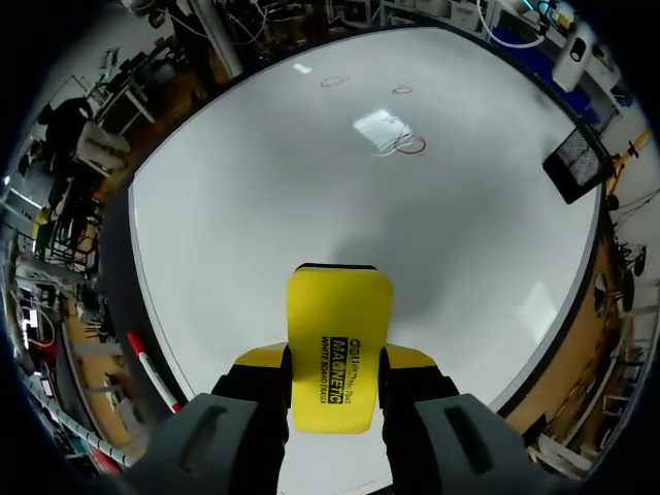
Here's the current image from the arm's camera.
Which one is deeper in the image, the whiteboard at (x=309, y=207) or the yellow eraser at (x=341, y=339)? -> The whiteboard.
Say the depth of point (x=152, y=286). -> 0.197 m.
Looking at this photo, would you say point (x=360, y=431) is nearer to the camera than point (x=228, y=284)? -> Yes.
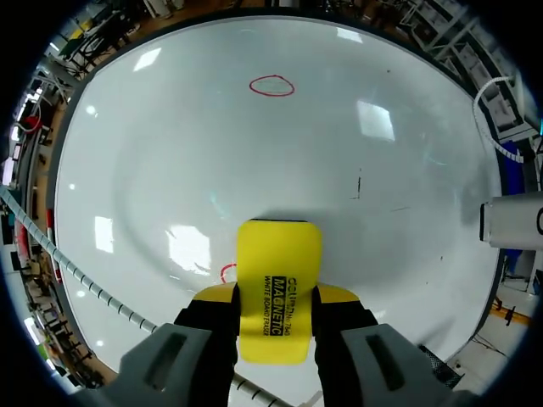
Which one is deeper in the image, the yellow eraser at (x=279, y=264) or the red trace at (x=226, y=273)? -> The red trace.
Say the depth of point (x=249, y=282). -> 0.094 m.
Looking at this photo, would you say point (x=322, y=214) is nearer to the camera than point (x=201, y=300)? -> No.
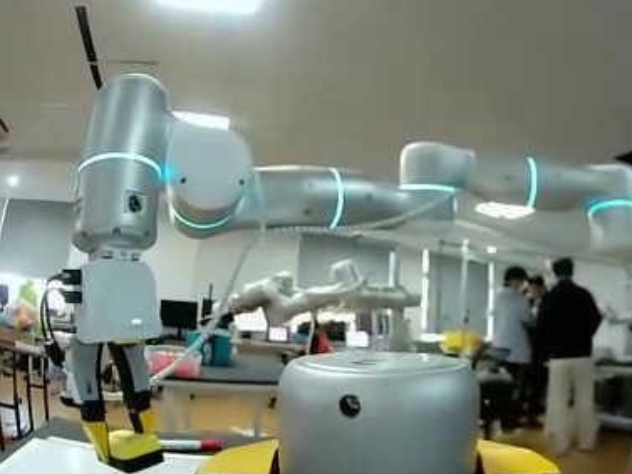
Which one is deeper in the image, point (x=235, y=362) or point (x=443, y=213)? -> Point (x=235, y=362).
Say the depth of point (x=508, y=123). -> 2.471 m.
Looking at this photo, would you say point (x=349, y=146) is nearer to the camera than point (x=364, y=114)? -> No.
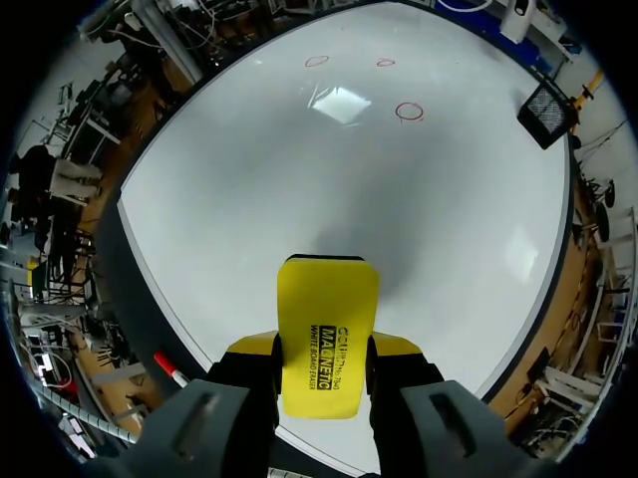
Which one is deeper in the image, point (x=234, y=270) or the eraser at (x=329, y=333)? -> Point (x=234, y=270).
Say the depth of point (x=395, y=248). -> 0.170 m.
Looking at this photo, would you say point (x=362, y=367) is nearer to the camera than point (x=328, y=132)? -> Yes.
